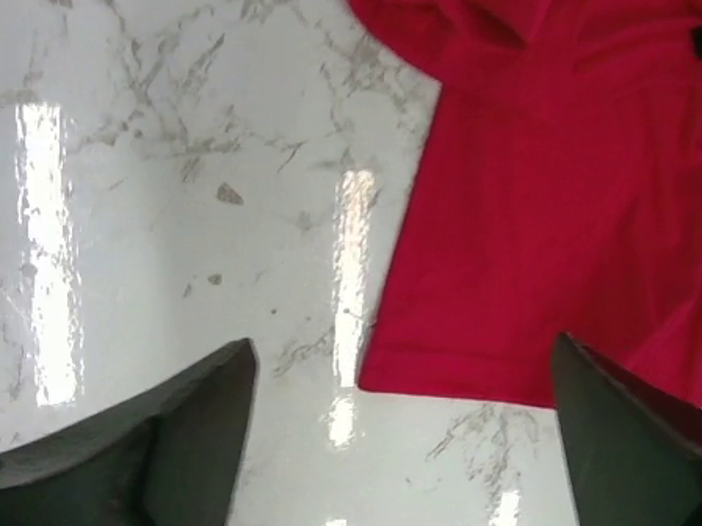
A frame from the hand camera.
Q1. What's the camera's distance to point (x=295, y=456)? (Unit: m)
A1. About 0.276 meters.

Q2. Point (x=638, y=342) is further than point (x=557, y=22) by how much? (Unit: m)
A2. About 0.057 meters.

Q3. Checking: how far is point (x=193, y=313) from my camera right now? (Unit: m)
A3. About 0.248 meters.

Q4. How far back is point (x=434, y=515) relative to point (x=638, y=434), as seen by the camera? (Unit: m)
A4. About 0.218 meters.

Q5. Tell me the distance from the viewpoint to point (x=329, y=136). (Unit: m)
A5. About 0.246 meters.

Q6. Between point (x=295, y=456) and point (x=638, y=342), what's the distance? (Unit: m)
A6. About 0.175 meters.

